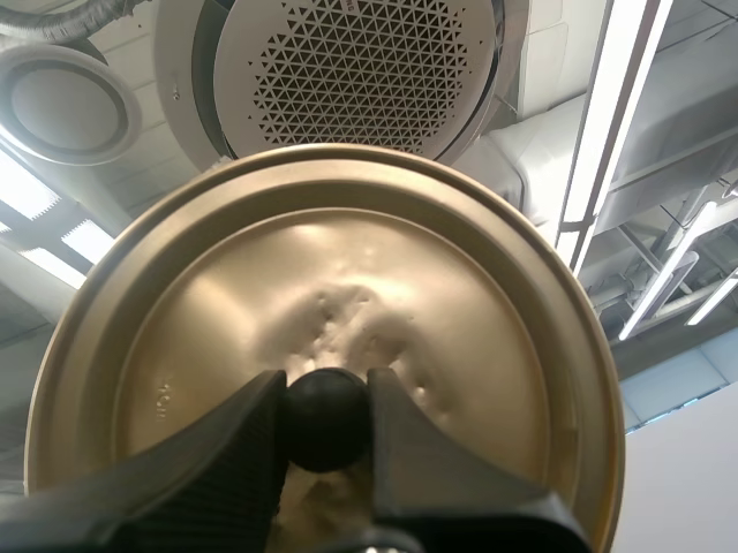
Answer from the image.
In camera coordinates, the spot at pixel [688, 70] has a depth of 83.1 in.
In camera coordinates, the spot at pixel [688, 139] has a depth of 88.7 in.
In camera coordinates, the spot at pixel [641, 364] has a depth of 203.0 in.
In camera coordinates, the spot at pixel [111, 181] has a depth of 78.9 in.
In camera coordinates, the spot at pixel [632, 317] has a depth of 175.4 in.
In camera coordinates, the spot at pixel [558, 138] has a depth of 86.6 in.
